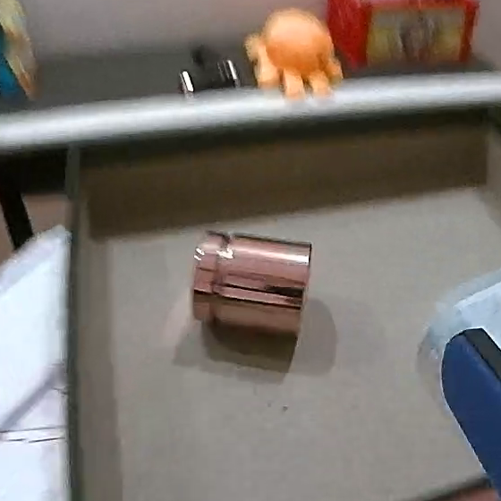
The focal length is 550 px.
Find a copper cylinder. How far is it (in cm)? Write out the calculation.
Pixel: (252, 277)
Edge pixels: (193, 276), (305, 291)
Size in pixels = √((305 − 193)² + (291 − 276)²) = 113 px
Actual size ≈ 5.0 cm
Distance = focal length × actual size ÷ size in pixels = 550 × 5.0 ÷ 113 = 24.3 cm
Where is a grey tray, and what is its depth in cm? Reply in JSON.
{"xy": [223, 480], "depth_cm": 20.8}
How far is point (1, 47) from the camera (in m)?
1.073
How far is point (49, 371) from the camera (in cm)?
25.8
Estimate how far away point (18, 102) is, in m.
1.110
